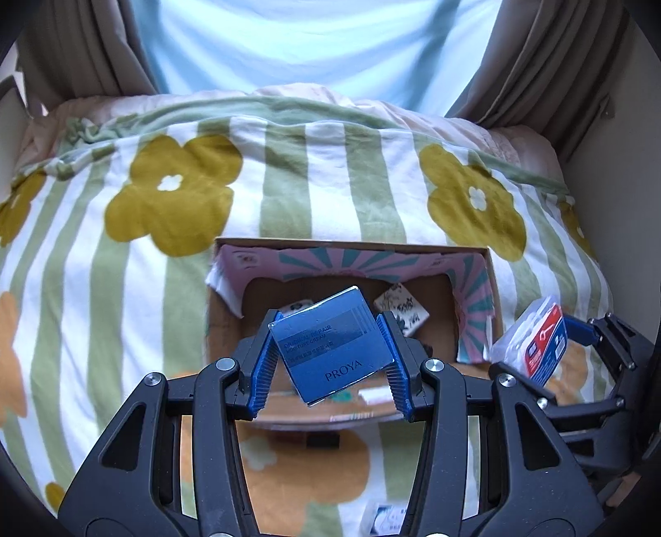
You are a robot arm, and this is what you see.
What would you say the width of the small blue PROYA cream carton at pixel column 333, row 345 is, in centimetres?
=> My estimate is 3.7 centimetres.
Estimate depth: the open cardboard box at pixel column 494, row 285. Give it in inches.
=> Maybe 11.1 inches.
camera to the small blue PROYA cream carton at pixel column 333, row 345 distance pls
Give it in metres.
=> 0.090 metres or so.
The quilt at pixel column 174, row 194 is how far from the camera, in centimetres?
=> Estimated at 35.9 centimetres.
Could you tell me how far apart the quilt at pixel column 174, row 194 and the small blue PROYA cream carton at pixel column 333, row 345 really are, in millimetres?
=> ~397 millimetres
